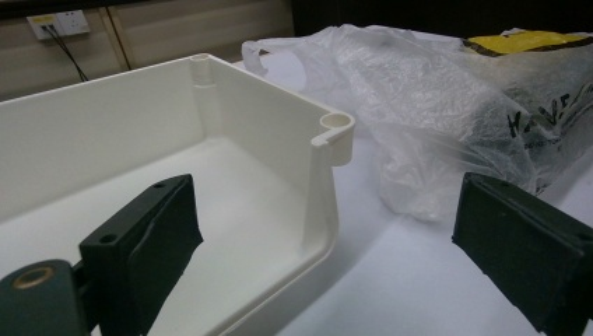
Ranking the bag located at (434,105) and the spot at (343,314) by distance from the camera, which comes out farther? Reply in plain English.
The bag located at (434,105) is deeper.
